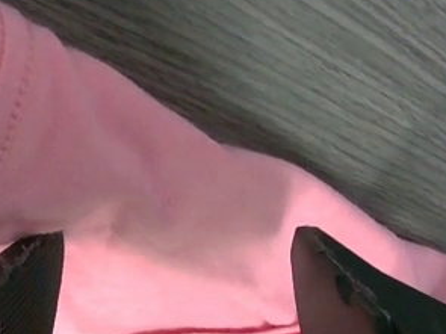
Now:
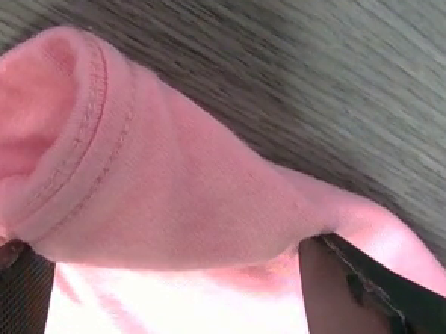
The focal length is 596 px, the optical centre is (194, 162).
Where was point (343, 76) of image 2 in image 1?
[188, 48]
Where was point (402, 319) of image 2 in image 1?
on the gripper
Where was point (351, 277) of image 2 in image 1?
on the gripper
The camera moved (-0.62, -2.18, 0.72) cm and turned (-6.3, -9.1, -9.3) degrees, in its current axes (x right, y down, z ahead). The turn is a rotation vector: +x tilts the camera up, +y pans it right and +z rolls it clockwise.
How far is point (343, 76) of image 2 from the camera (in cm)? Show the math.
Match in image 1: (188, 48)
Lens distortion: small
Without the rotation = (188, 48) rotated by (6.3, 9.1, 9.3) degrees = (309, -15)
Shift in y = -15 - 76 = -91 px
Pixels from centre = -15 - 162 = -177 px
Depth = (focal length * move down - pixels from centre * move ahead) / shift = (596 * (-2.18) - (-177) * 0.72) / (-91) = (-1299.28 - (-127.44)) / (-91) = -1171.84 / (-91) = 12.9 cm
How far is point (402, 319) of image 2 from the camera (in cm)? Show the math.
Match in image 1: it moves with the camera, so can't triangulate
Depth: about 8.6 cm
